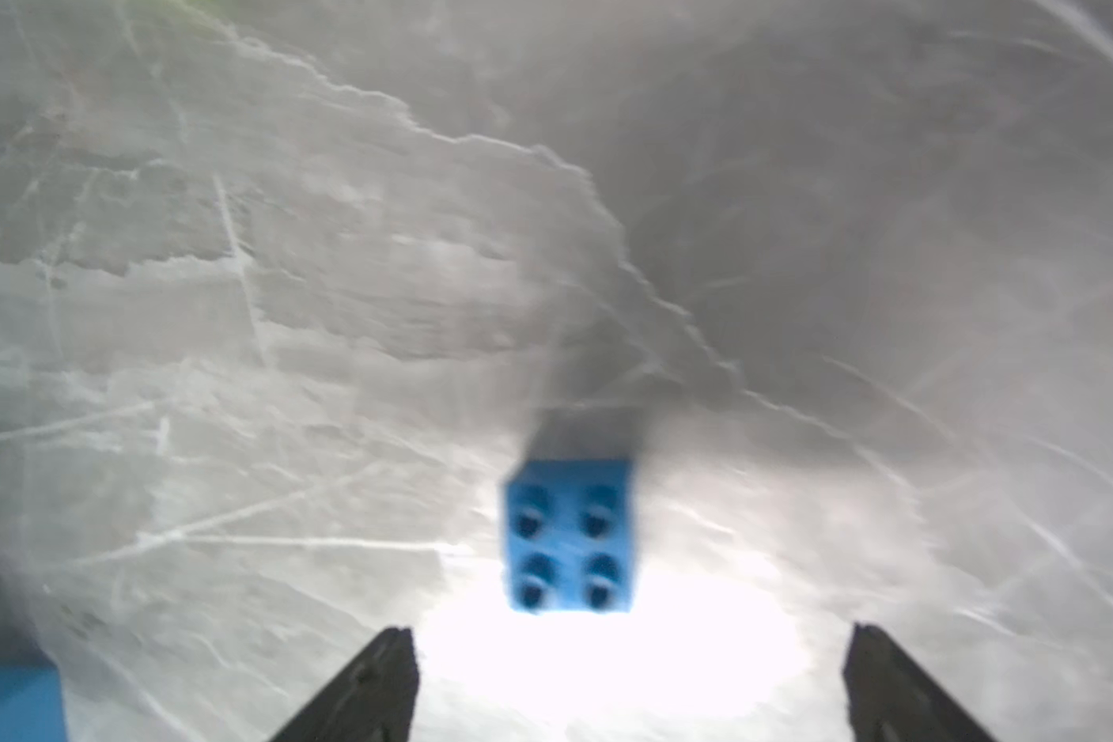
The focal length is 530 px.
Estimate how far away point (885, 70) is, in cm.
13.3
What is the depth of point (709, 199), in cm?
13.8
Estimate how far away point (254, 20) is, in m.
0.142
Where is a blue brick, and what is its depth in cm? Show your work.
Location: (569, 522)
Opposite edges: (505, 535), (633, 535)
Apparent size = 633 − 505 = 128 px
Actual size ≈ 3.1 cm
Distance = focal length × actual size / apparent size = 530 × 3.1 / 128 = 12.8 cm
